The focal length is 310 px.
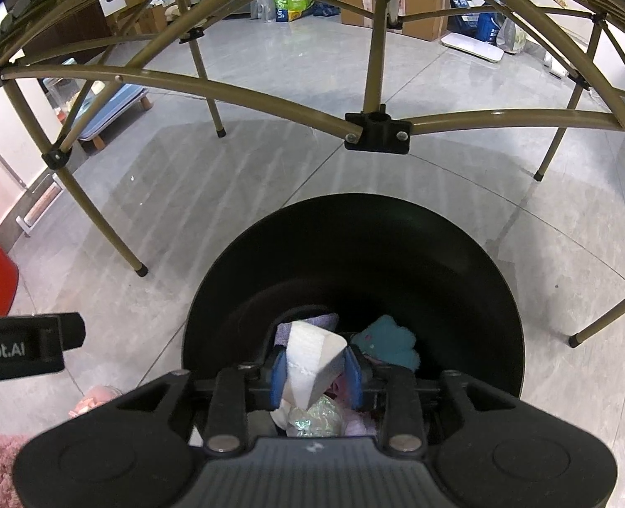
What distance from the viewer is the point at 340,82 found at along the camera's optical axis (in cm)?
89.7

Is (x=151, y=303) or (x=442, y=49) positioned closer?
(x=151, y=303)

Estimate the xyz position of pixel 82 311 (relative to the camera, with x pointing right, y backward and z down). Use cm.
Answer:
(-48.8, -51.2, 10.9)

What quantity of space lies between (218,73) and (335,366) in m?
1.271

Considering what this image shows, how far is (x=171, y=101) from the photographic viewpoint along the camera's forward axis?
3.134 feet

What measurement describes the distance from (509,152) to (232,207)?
27.92 inches

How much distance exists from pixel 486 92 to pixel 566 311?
83.4 centimetres

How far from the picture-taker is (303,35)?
125.3 centimetres

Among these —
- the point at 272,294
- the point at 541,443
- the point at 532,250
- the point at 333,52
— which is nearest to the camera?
the point at 541,443

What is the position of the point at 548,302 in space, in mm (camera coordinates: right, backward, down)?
(436, -444, 79)

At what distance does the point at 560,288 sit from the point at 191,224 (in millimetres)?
753

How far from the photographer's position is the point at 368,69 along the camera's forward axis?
23.6 cm

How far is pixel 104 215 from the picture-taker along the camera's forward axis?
657 millimetres

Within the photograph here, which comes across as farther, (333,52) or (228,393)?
(333,52)

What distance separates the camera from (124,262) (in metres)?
0.566

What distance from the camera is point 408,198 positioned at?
0.592 meters

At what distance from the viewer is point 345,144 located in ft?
0.733

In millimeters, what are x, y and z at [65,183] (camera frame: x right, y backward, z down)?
(-348, -326, -108)

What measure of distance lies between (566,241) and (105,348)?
0.970 m

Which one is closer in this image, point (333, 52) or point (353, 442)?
point (353, 442)

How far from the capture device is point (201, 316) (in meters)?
0.196

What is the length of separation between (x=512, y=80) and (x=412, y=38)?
521 millimetres

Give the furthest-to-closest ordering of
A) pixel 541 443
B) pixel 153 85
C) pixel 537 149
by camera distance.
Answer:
1. pixel 537 149
2. pixel 153 85
3. pixel 541 443
